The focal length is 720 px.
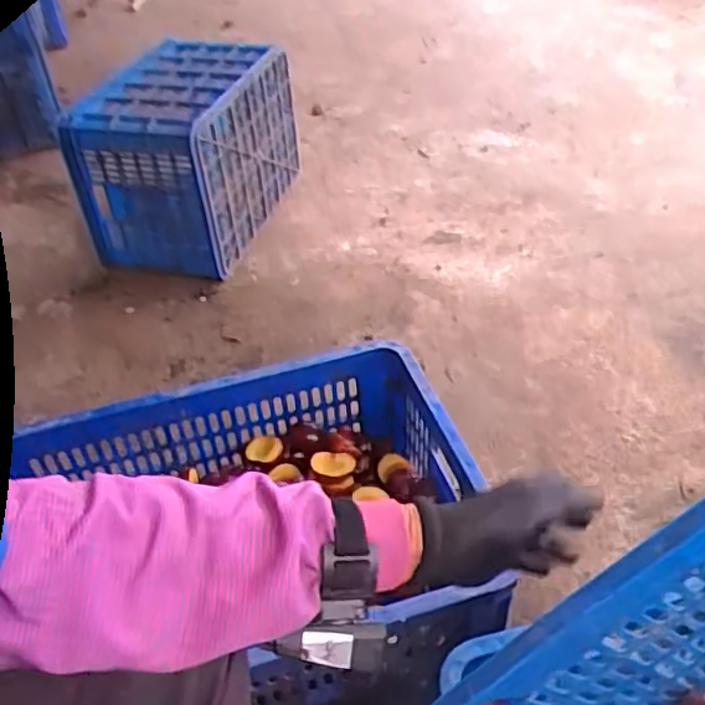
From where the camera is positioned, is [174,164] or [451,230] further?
[451,230]

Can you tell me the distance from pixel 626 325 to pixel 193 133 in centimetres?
91.6

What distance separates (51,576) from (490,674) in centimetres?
29.0

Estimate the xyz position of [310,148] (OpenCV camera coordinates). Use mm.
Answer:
(-125, -616, 2164)

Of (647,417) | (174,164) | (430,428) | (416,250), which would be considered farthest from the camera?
(416,250)

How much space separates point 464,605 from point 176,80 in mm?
1393

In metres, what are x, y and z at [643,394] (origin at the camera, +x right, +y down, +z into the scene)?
(0.518, 0.074, 1.277)

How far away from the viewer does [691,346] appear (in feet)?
4.319

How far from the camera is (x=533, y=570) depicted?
0.563 m

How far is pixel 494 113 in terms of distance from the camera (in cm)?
214.6

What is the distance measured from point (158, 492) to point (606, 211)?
1665 mm

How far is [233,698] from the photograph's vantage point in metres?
0.520

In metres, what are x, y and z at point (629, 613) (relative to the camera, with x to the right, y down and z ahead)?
(0.178, 0.167, 0.460)

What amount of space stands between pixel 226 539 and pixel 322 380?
0.517 m

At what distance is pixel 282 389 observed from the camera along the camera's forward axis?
904 millimetres

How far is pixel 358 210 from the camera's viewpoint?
185.1cm

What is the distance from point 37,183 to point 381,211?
982mm

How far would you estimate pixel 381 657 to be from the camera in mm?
688

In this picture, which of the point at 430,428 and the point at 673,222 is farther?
the point at 673,222

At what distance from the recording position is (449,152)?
210.7 cm

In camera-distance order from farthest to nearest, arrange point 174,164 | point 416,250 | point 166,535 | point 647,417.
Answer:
point 416,250 → point 174,164 → point 647,417 → point 166,535

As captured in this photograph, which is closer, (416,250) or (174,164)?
(174,164)

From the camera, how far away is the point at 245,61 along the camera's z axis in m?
1.659
